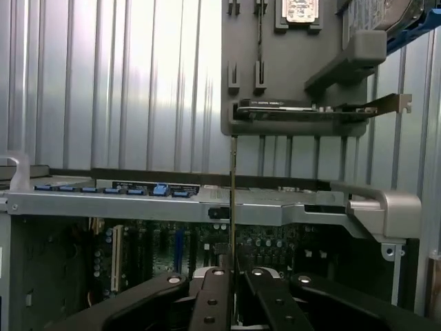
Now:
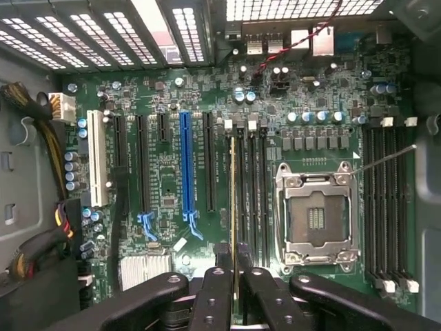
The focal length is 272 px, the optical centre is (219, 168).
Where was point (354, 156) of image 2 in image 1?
[288, 269]
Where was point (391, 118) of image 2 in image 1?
[310, 252]
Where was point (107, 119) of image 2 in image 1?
[126, 233]
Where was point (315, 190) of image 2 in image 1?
hidden
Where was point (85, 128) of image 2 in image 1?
[111, 237]
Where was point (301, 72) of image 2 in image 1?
hidden
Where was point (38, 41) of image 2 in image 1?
hidden
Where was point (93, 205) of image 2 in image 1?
[112, 289]
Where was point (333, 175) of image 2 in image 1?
hidden
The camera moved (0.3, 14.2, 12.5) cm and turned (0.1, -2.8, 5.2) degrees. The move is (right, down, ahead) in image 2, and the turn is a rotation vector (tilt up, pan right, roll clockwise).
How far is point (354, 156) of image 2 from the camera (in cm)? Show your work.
Match in image 1: (288, 269)
Lens distortion: small
With the camera's turn undone = (288, 269) rotated by (-0.1, 2.8, -5.2) degrees = (311, 264)
Disparity in y = 264 - 156 = 108 px
Pixels from centre = 264 - 168 = 96 px
Depth = (focal length × move down - pixels from centre × move ahead) / disparity = (272 × 14.2 - 96 × 12.5) / 108 = (3862.4 - 1200) / 108 = 2662.4 / 108 = 24.7 cm
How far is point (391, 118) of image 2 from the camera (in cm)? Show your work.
Match in image 1: (310, 252)
Lens distortion: small
With the camera's turn undone = (310, 252) rotated by (-0.1, 2.8, -5.2) degrees = (333, 245)
Disparity in y = 245 - 118 = 127 px
Pixels from centre = 245 - 168 = 77 px
Depth = (focal length × move down - pixels from centre × move ahead) / disparity = (272 × 14.2 - 77 × 12.5) / 127 = (3862.4 - 962.5) / 127 = 2899.9 / 127 = 22.8 cm
